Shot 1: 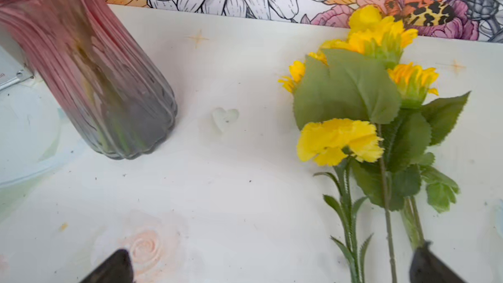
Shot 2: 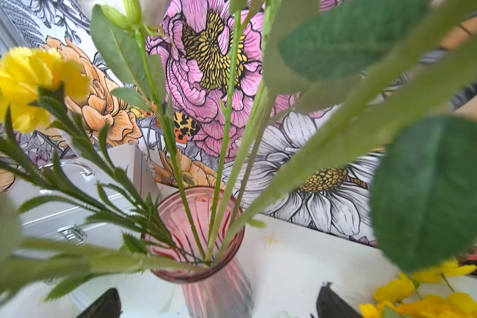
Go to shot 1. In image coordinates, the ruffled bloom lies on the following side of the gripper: right.
